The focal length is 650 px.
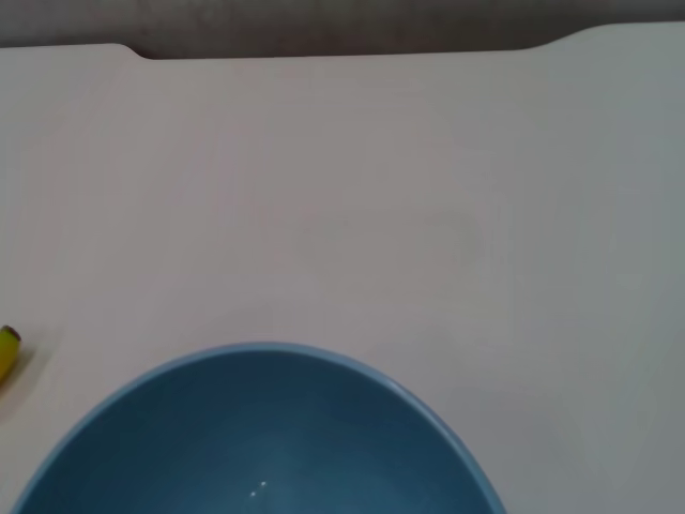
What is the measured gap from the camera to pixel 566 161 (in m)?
0.390

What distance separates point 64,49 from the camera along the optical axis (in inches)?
21.43

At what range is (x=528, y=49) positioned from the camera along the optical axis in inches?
17.99

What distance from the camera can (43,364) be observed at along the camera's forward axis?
13.96 inches

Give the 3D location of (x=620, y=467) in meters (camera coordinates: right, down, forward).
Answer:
(0.116, 0.089, 0.280)

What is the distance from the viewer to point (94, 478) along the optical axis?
0.758ft

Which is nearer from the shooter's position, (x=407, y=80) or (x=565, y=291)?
(x=565, y=291)

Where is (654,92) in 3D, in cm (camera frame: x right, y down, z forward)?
(19.2, -10.4, 41.2)

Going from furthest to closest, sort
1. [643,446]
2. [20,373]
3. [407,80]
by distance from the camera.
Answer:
1. [407,80]
2. [20,373]
3. [643,446]

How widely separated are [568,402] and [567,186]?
135mm

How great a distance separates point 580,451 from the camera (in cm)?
28.6

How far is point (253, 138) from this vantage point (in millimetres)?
444

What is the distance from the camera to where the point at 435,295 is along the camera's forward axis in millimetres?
345

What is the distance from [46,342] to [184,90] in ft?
0.710

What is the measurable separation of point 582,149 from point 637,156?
0.100 ft

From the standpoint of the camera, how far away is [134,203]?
0.419 meters

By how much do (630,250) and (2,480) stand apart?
13.34 inches

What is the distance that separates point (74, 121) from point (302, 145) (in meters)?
0.178

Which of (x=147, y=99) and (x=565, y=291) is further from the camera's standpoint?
(x=147, y=99)

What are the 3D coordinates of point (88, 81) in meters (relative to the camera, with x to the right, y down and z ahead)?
(-0.203, -0.138, 0.509)

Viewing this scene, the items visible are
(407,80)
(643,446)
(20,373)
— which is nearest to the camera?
(643,446)

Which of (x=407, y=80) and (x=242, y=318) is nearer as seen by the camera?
(x=242, y=318)

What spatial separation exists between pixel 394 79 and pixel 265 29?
12.5 centimetres
